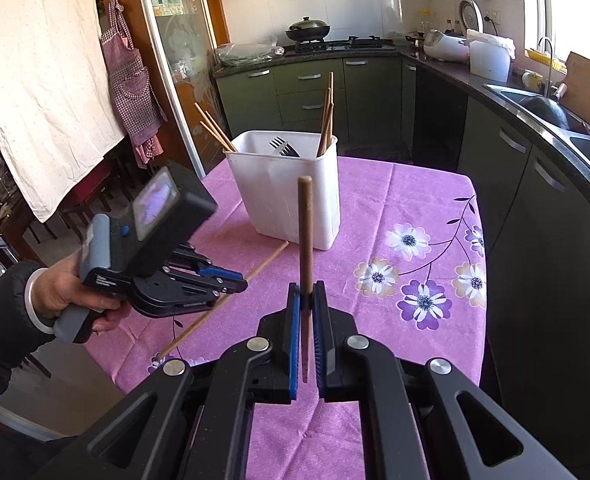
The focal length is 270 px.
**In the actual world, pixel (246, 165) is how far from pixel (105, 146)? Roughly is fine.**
about 119 centimeters

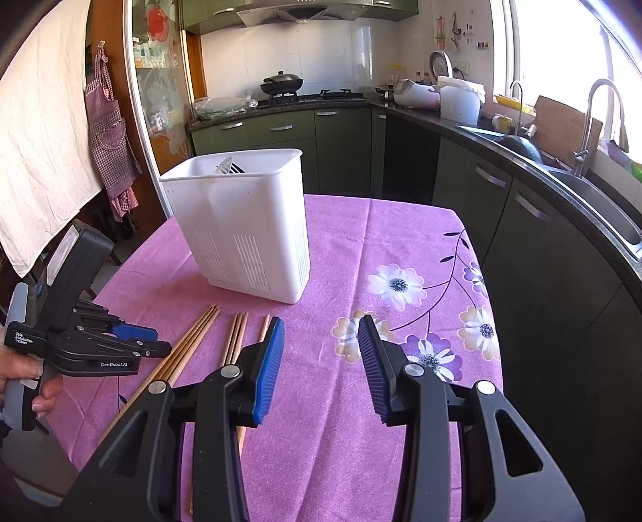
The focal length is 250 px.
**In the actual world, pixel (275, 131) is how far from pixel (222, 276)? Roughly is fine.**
about 154 centimeters

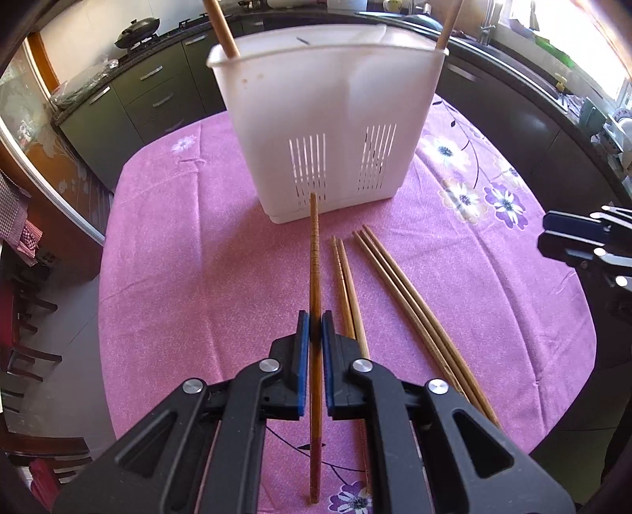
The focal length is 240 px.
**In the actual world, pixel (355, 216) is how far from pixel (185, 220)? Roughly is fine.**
about 18 centimeters

